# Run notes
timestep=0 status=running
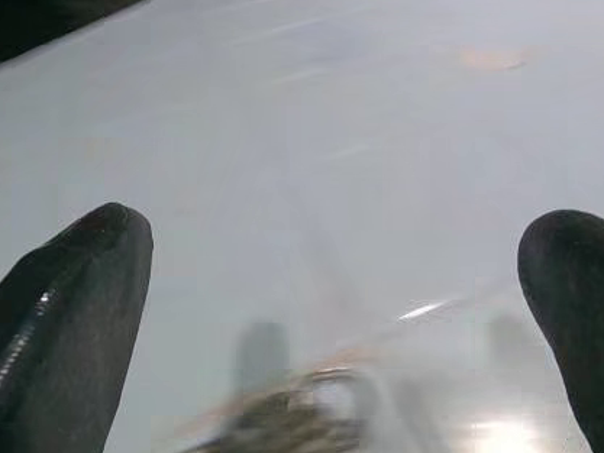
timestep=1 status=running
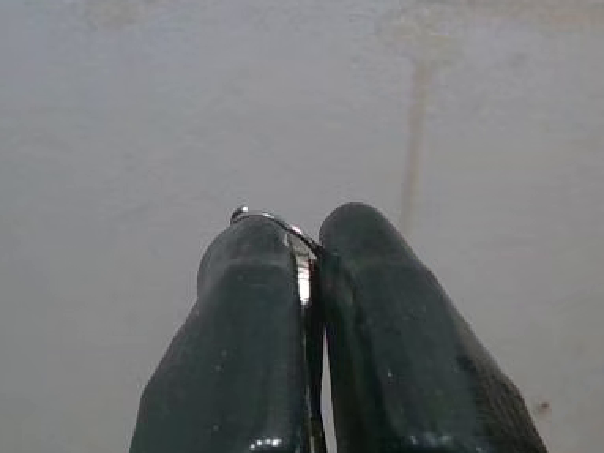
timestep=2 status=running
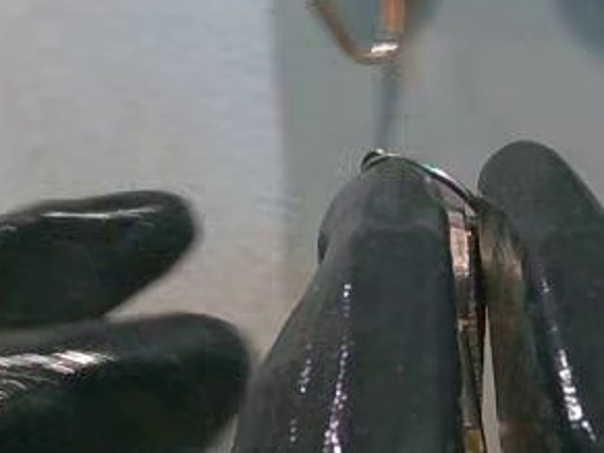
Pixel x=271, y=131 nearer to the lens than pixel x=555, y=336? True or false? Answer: False
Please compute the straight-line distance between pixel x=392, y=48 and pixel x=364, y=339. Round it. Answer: 5 inches
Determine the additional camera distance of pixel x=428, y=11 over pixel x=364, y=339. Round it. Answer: 4 inches
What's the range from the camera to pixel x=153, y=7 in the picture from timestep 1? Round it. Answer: 17 inches
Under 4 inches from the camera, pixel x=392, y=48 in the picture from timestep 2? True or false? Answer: False
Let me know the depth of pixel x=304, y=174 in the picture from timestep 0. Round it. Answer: 11 inches
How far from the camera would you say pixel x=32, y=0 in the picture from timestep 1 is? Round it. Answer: 17 inches
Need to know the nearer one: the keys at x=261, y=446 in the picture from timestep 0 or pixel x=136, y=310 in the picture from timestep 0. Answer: Pixel x=136, y=310 in the picture from timestep 0
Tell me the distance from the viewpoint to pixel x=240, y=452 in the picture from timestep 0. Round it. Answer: 6 inches
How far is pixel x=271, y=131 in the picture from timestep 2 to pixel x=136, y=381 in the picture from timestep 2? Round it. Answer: 4 inches
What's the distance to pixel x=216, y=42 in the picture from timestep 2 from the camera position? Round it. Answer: 9 inches
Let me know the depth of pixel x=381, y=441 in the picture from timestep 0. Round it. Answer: 6 inches
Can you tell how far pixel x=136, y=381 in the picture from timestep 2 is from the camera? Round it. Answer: 5 inches
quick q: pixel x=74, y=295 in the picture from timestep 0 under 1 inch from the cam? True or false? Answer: False
